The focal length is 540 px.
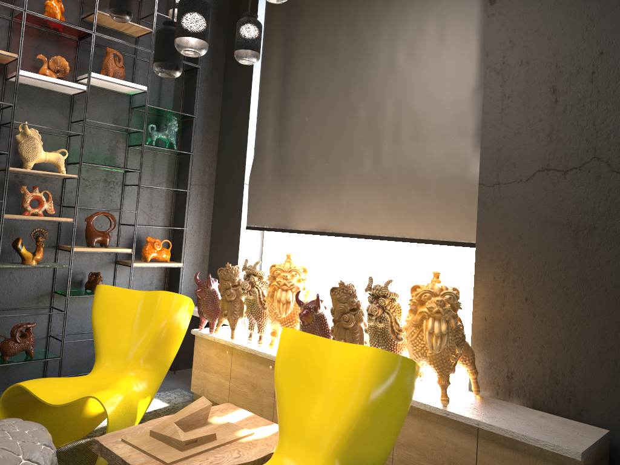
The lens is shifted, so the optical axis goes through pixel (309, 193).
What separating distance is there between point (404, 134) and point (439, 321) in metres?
1.48

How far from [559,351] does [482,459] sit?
0.65m

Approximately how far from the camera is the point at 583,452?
7.09 ft

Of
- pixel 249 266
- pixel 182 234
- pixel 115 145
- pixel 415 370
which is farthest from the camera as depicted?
pixel 182 234

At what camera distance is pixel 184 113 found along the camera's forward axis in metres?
4.74

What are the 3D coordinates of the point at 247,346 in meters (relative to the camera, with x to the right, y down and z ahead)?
(-0.42, 1.03, 3.59)

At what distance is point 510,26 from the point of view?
297 centimetres

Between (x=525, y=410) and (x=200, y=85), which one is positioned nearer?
(x=525, y=410)

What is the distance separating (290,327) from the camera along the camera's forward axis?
11.0 feet

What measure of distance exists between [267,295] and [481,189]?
1.47 m

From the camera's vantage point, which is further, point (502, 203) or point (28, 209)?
point (28, 209)

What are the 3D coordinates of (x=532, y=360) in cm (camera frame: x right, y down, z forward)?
(113, 85, 272)

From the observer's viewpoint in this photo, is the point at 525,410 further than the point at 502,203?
No

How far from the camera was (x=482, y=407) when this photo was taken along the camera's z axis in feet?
8.63

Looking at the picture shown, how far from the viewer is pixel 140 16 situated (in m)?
4.71

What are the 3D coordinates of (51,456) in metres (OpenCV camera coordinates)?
(-1.15, 1.17, 2.38)

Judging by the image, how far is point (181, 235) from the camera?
15.9 ft

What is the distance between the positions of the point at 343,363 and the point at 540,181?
1.41 metres

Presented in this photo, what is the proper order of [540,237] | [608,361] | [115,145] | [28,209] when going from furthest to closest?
[115,145] > [28,209] > [540,237] > [608,361]

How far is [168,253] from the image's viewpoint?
4.71 m

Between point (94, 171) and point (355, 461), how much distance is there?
129 inches

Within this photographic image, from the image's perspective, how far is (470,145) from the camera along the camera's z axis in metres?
3.31

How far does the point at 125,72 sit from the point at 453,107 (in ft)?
9.26
